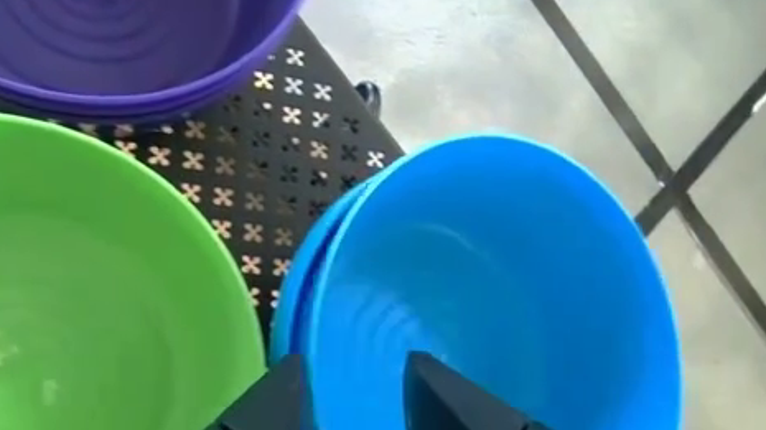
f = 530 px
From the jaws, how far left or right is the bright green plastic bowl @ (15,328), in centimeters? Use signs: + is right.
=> -9.9
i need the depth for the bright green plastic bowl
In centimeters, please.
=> 15.9
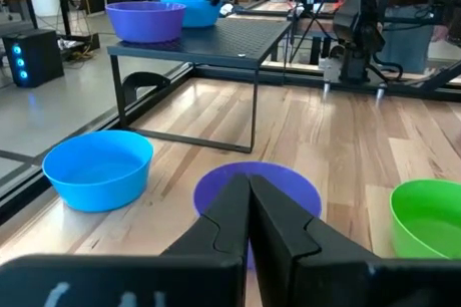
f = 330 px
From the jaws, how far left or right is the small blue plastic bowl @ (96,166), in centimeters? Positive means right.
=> -16.8
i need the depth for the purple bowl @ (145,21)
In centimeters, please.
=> 43.6
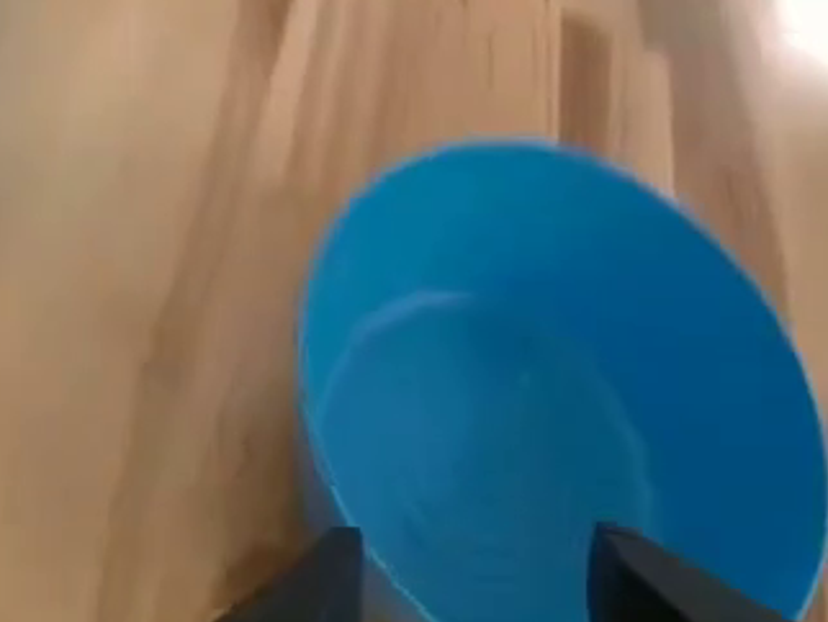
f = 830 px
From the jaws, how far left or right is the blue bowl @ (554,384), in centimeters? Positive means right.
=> 2.6
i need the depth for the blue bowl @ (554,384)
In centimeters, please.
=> 20.9
